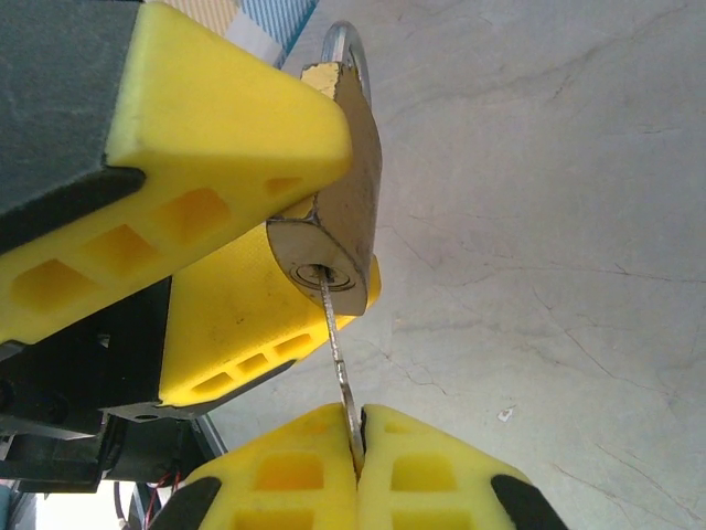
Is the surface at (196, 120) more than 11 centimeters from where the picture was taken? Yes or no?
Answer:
no
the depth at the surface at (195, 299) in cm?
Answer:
Depth: 11.7 centimeters.
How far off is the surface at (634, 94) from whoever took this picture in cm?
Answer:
It's roughly 24.2 centimeters from the lens.
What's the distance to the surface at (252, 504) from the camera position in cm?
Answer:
The depth is 5.8 centimeters.
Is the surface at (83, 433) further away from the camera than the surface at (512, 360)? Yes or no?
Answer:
no
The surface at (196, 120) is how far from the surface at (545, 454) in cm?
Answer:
~21.5 centimeters
